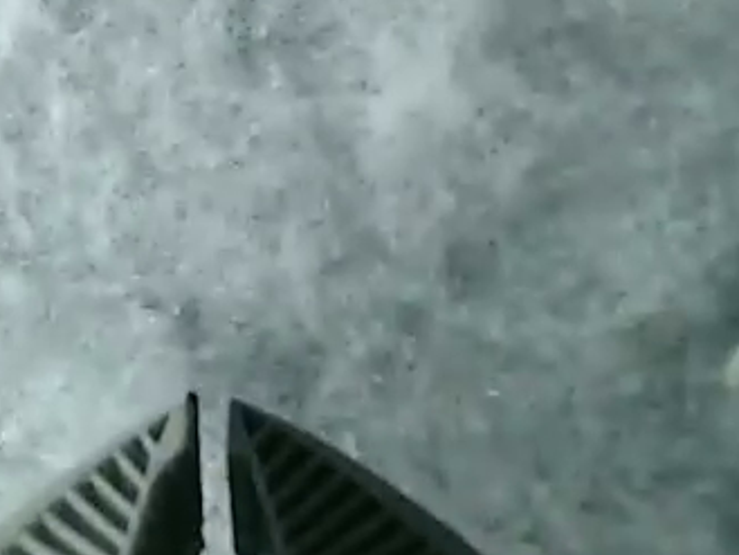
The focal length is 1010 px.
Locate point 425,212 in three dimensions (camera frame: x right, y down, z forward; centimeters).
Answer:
(0.8, -0.9, 14.3)

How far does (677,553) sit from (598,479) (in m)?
0.013

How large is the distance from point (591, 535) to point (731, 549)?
0.65 inches

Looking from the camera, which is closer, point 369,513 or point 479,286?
point 369,513

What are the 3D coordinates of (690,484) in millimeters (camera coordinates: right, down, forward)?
(41, 26, 132)

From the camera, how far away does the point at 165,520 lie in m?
0.111

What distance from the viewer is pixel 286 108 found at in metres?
0.150

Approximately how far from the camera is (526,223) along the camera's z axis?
14.0 cm

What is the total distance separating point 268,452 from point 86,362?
0.154 ft

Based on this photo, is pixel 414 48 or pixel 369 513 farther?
pixel 414 48

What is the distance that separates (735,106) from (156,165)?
0.083 metres

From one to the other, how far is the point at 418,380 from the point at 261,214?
0.034 m

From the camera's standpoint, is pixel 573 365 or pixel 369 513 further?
pixel 573 365

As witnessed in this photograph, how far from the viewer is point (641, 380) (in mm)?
135

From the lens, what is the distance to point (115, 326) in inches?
6.08

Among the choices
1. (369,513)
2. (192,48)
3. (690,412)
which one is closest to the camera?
(369,513)

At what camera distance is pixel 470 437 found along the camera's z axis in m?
0.139

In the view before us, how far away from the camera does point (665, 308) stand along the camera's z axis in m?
0.134

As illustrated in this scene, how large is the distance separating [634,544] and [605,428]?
1.5cm

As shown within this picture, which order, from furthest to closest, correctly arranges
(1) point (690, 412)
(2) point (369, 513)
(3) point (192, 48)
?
(3) point (192, 48), (1) point (690, 412), (2) point (369, 513)

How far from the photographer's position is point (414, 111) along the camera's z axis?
0.475 feet

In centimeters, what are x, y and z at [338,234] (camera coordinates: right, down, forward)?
(-0.5, -0.6, 14.6)

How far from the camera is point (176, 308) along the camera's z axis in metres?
0.152
